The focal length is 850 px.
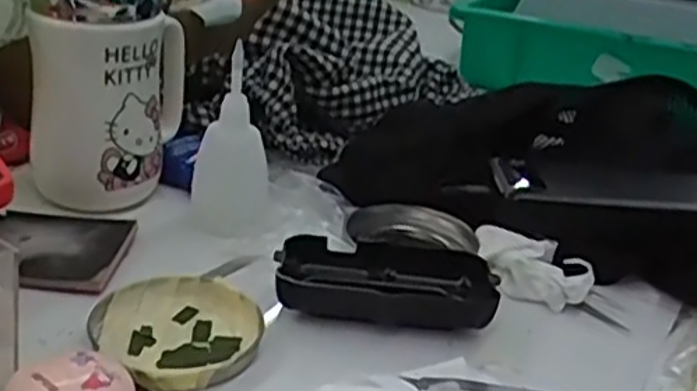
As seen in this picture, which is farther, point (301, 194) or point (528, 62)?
point (528, 62)

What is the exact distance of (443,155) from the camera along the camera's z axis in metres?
0.576

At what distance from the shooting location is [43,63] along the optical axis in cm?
47.2

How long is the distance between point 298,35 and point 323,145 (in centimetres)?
8.6

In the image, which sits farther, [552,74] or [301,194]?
[552,74]

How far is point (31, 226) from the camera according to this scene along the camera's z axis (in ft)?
1.528

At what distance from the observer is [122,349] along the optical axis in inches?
15.22

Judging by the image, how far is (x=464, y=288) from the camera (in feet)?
1.481

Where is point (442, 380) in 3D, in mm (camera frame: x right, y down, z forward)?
(42, 84, 387)

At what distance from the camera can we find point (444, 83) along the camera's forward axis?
2.357ft

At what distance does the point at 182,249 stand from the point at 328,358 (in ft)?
0.461

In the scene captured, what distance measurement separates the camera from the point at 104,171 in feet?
1.588

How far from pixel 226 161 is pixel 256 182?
0.071 feet

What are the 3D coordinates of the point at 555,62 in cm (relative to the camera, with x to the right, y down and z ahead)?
(18.8, -12.1, 77.1)

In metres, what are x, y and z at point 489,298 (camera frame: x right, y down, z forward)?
(0.069, 0.050, 0.419)

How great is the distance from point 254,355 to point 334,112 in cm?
26.0

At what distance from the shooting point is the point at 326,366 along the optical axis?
1.258 ft

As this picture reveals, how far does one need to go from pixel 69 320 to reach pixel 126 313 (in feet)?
0.088

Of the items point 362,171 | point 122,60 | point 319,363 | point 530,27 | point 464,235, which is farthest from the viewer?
point 530,27

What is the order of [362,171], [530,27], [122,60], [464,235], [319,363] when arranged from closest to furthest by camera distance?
1. [319,363]
2. [122,60]
3. [464,235]
4. [362,171]
5. [530,27]

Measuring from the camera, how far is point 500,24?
0.763 metres

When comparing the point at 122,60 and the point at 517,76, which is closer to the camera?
the point at 122,60

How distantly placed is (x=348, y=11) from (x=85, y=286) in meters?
0.391
